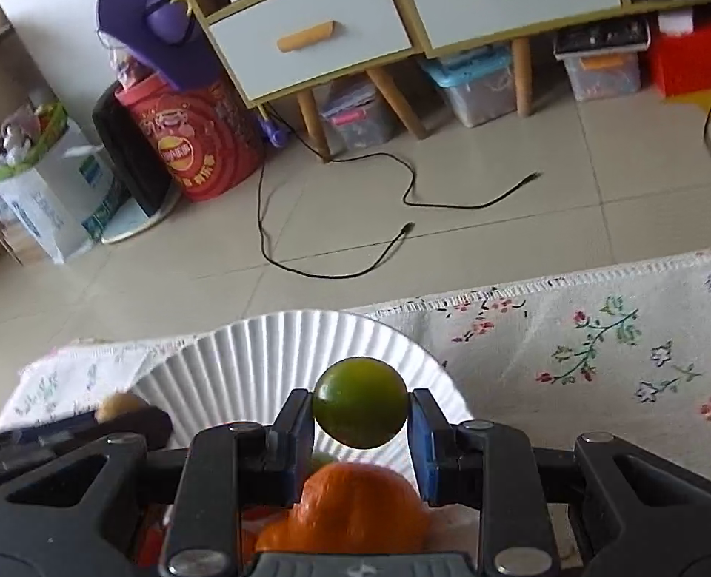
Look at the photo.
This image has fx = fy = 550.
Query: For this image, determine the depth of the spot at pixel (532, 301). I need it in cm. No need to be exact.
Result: about 25 cm
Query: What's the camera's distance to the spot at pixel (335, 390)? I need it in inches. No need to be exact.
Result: about 5 in
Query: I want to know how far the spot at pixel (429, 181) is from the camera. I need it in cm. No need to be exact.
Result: about 97 cm
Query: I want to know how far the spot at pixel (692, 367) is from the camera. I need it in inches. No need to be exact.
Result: about 7 in
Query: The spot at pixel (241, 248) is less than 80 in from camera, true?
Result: yes
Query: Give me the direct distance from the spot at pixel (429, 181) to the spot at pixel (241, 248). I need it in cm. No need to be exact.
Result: about 39 cm
